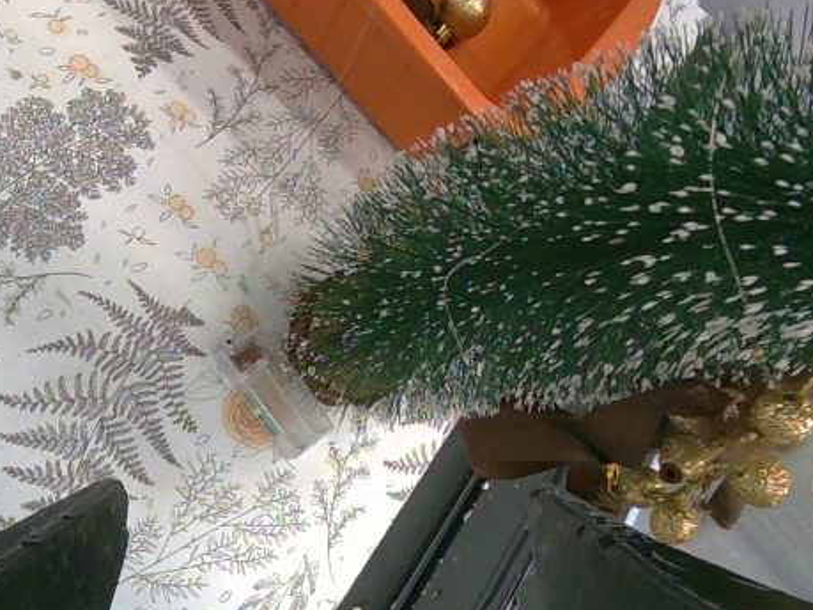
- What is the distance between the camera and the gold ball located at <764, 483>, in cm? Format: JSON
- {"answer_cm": 17.9}
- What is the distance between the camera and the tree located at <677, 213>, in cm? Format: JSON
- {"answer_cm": 14.1}
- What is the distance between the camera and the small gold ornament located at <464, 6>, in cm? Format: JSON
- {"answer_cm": 49.3}
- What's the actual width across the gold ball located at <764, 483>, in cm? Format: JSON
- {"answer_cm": 1.3}
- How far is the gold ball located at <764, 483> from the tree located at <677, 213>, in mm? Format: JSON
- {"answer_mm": 83}
